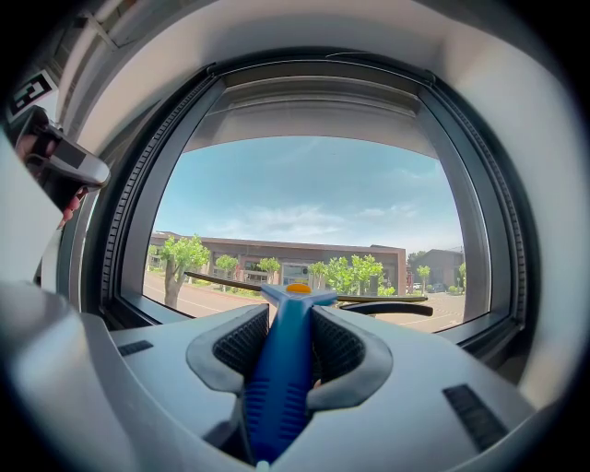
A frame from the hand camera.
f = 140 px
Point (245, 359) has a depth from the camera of 7 centimeters.
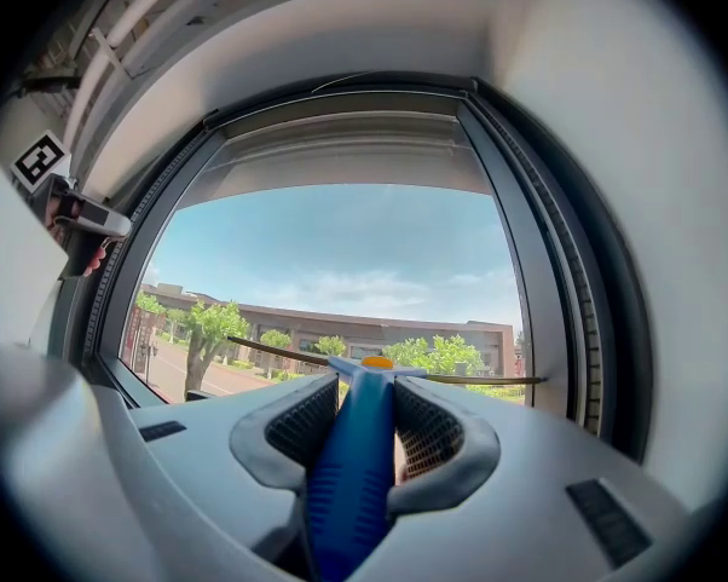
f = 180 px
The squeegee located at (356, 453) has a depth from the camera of 7 centimeters.
